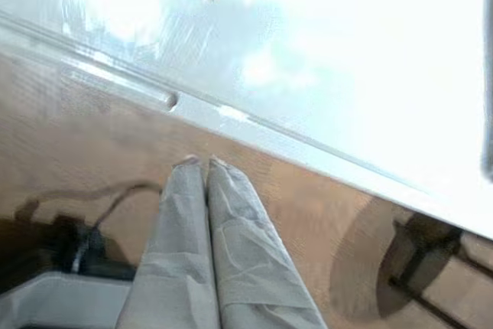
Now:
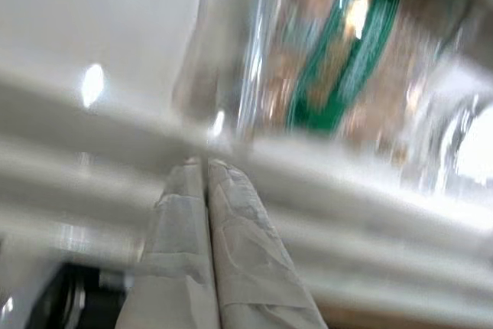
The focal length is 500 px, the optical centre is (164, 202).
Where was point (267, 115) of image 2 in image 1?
hidden
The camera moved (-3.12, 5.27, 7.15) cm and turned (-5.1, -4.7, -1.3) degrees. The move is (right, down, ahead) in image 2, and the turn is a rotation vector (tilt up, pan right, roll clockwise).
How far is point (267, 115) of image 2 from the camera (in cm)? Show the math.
In image 1: hidden, so can't triangulate
Estimated depth ~ 49.8 cm
